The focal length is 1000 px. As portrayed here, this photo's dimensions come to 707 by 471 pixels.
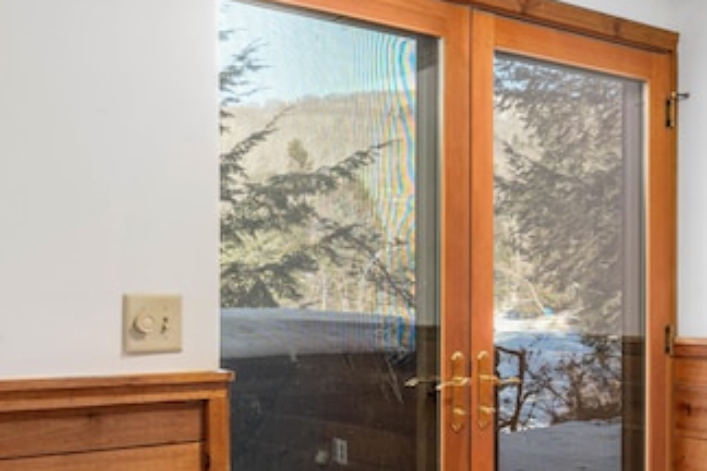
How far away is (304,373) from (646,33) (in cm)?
181

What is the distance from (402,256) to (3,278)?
121cm

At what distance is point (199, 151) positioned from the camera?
2.36 meters

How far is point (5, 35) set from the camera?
215 centimetres

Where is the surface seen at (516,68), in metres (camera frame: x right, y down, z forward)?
(0.53, -0.54, 3.28)

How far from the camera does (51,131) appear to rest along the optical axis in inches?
85.8

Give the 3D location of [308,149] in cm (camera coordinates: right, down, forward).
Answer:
(-12, -23, 280)

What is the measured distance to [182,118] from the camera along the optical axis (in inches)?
92.4

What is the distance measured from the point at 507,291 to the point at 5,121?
165 centimetres

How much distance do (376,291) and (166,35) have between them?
0.95 m

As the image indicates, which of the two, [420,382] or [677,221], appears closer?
[420,382]

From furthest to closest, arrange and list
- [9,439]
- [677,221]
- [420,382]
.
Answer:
[677,221] → [420,382] → [9,439]

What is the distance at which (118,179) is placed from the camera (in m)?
2.25

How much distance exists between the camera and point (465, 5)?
312cm

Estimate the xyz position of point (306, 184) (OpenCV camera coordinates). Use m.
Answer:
(-0.12, -0.14, 2.80)

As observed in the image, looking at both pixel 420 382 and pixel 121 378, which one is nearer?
pixel 121 378

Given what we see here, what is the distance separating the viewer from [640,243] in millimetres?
3559

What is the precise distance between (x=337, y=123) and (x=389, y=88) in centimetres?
22

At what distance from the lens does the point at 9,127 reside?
2.14m

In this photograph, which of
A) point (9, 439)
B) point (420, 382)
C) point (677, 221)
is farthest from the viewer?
point (677, 221)

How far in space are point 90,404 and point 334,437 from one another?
0.84 meters

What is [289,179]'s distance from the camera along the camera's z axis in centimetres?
277

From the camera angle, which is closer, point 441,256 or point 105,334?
point 105,334
